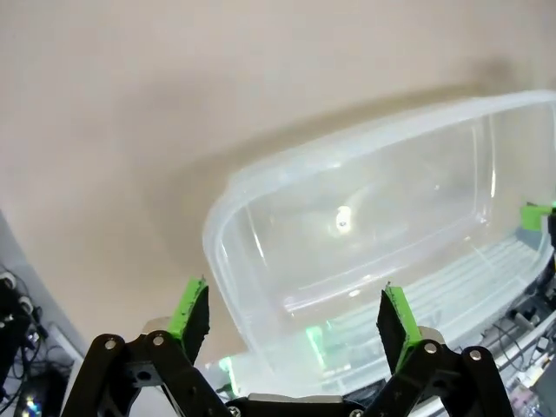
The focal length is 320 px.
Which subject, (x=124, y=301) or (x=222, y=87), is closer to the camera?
(x=222, y=87)

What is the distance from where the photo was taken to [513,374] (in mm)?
693

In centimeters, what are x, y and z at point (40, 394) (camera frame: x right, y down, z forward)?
(-134.4, 102.8, 118.9)

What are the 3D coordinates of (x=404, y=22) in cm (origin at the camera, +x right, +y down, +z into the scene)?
(11.1, -16.8, 22.6)

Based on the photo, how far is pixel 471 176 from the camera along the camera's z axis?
1.008 feet

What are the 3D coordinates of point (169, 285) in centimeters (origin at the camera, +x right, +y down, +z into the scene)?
(-10.0, 6.7, 27.5)

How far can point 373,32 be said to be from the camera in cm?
22.5

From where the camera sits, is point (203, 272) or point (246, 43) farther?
point (203, 272)

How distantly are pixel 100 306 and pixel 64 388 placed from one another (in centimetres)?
166.0

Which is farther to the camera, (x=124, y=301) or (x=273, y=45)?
(x=124, y=301)

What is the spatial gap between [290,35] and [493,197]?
1.008 ft

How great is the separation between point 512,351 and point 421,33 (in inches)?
34.87

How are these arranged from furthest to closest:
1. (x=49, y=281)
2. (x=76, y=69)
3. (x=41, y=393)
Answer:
(x=41, y=393)
(x=49, y=281)
(x=76, y=69)

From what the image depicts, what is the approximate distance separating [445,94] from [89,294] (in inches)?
15.54

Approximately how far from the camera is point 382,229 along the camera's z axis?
0.996 ft

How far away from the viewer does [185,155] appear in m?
0.234

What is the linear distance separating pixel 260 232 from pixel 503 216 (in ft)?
1.081

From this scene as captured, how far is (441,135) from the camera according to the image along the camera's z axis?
0.912 ft

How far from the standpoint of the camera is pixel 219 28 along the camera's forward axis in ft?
0.663

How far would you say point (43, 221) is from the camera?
0.735 feet

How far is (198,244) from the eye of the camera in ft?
0.871

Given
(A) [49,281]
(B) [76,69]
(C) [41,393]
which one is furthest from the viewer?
(C) [41,393]

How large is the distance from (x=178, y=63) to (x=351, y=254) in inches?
9.16
